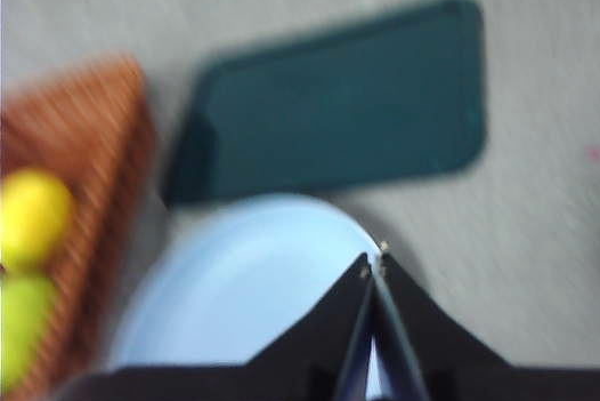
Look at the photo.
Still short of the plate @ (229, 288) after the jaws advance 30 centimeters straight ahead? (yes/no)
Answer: No
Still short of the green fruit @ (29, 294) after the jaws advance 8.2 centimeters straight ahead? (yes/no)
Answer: Yes
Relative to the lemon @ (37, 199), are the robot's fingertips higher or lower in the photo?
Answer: In the photo, the robot's fingertips appear lower than the lemon @ (37, 199).
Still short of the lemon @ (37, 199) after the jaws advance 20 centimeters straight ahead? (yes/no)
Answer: Yes
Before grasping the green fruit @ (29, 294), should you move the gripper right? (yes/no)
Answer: No
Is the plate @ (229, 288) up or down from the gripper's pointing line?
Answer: For pointing at the plate @ (229, 288), the required vertical shift in the gripper frame is down.
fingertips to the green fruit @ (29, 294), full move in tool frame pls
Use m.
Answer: Move 0.231 meters to the left, 0.132 meters down and 0.187 meters forward.
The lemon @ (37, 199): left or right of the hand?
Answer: Left, that's it.
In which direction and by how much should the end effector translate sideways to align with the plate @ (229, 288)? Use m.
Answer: About 0.101 meters to the left.
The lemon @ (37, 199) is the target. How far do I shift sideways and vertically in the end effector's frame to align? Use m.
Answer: To line the gripper up with the lemon @ (37, 199) in its own frame, it should move 0.267 meters to the left and 0.100 meters down.
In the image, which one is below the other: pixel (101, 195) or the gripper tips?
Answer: The gripper tips appear below pixel (101, 195) in the image.
